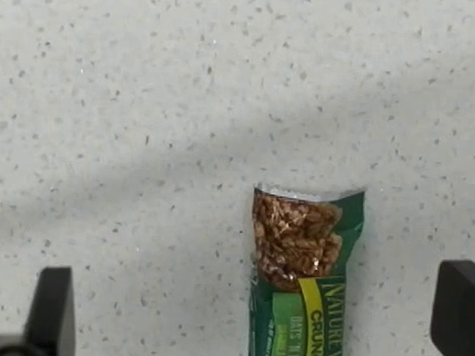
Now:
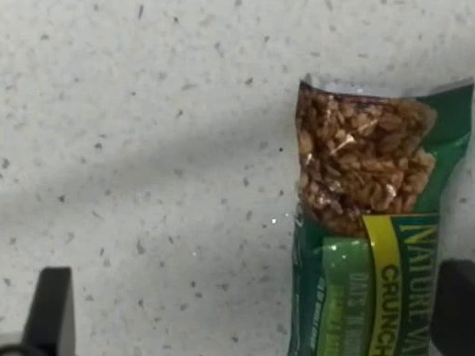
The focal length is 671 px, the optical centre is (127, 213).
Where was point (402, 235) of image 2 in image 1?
[323, 291]
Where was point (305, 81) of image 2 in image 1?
[257, 187]
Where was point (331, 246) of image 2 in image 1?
[277, 299]
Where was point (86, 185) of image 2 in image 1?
[106, 257]
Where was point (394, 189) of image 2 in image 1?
[317, 260]
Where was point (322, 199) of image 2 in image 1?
[271, 267]
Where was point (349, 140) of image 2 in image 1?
[287, 227]
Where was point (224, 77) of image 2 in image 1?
[203, 184]
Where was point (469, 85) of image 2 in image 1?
[362, 190]
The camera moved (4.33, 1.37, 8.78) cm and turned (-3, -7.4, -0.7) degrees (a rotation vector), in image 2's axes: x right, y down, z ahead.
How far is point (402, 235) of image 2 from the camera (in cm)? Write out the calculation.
Same point in image 1: (323, 291)
Lens distortion: small
Without the rotation = (323, 291) rotated by (3, 7.4, 0.7) degrees = (419, 261)
Shift in y = 261 − 235 = 26 px
Pixels from centre = 261 − 213 = 48 px
Depth = (focal length × move down − pixels from centre × move ahead) / shift = (671 × 1.37 − 48 × 8.78) / 26 = (919.27 − 421.44) / 26 = 497.83 / 26 = 19.1 cm
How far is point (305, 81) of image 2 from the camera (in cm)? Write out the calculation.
Same point in image 1: (257, 187)
Lens distortion: small
Without the rotation = (257, 187) rotated by (3, 7.4, 0.7) degrees = (351, 152)
Shift in y = 152 − 81 = 71 px
Pixels from centre = 152 − 213 = -61 px
Depth = (focal length × move down − pixels from centre × move ahead) / shift = (671 × 1.37 − (-61) × 8.78) / 71 = (919.27 − (-535.58)) / 71 = 1454.85 / 71 = 20.5 cm
